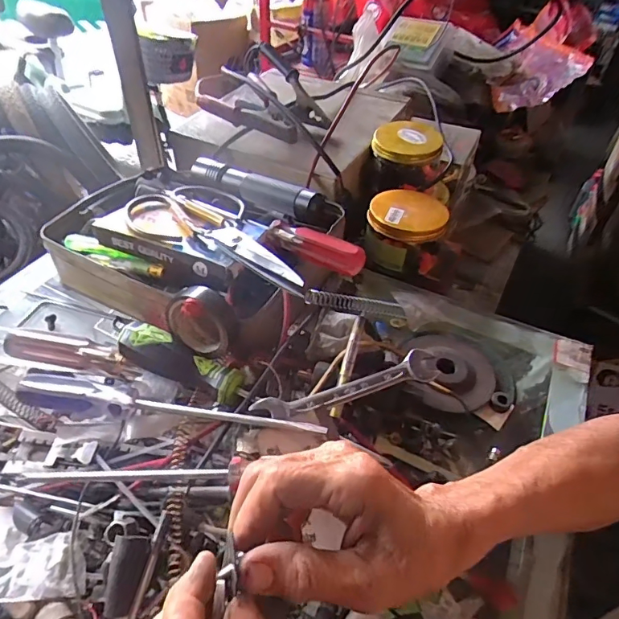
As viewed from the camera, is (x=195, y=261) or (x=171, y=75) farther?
(x=171, y=75)

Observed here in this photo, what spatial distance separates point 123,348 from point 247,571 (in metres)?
0.222

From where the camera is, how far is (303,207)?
0.432m

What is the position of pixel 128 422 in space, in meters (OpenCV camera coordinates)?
(-0.133, 0.083, 0.343)

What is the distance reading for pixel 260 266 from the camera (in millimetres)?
370

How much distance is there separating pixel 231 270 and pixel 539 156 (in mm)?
882

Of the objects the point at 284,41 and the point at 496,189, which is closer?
the point at 496,189

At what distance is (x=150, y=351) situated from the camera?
35.5 cm

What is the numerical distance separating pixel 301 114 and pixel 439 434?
0.426 meters

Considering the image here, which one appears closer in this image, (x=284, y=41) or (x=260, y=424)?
(x=260, y=424)

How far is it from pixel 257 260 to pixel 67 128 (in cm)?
212.4

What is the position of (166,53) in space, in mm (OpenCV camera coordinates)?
(-665, -1193, 2184)

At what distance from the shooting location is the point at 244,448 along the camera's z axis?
0.326 m

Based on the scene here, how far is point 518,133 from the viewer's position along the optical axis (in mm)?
938

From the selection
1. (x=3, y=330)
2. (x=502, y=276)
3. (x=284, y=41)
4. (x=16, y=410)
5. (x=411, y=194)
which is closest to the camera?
(x=16, y=410)

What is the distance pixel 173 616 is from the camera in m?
0.173

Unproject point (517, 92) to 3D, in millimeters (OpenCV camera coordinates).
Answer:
(401, -418, 904)

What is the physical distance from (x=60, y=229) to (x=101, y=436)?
22.1 centimetres

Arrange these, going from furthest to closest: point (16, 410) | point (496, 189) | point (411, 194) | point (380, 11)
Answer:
point (380, 11) → point (496, 189) → point (411, 194) → point (16, 410)

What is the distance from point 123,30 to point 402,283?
391 millimetres

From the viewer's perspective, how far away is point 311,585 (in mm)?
198

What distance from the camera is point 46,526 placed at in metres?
0.303

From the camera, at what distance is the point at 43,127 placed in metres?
2.016
